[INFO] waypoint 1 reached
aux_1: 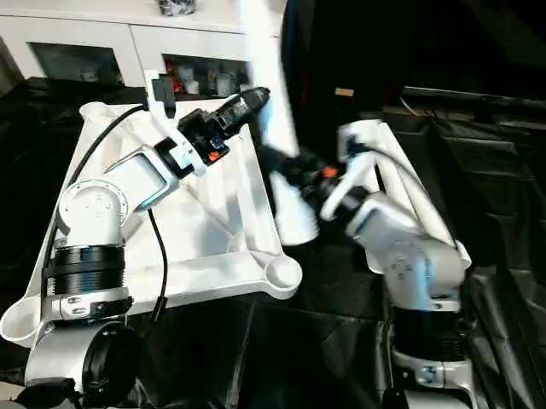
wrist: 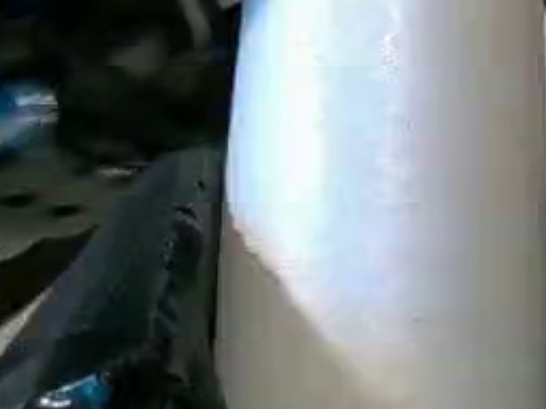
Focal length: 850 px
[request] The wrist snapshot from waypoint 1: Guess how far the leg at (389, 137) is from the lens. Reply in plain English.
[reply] The leg at (389, 137) sits about 87mm away.
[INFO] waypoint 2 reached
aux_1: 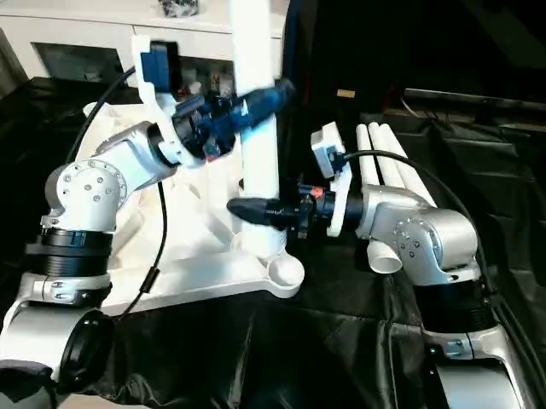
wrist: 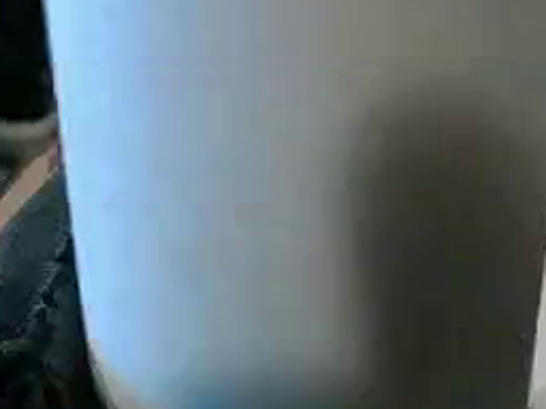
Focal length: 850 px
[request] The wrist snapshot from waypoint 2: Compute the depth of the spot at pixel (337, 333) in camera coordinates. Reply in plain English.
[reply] Roughly 70mm from the viewpoint.
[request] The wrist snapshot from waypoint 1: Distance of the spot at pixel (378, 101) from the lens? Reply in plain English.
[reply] It's roughly 88mm from the lens.
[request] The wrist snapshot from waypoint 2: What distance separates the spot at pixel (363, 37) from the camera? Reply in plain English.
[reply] The camera is 59mm from the spot at pixel (363, 37).
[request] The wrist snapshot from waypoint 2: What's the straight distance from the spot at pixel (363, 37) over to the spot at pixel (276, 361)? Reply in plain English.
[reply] Around 28mm.
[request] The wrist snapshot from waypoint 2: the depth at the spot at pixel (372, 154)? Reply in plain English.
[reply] 63mm from the camera.
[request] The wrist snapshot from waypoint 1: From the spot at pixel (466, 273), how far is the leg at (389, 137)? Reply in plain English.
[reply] The distance is about 16mm.
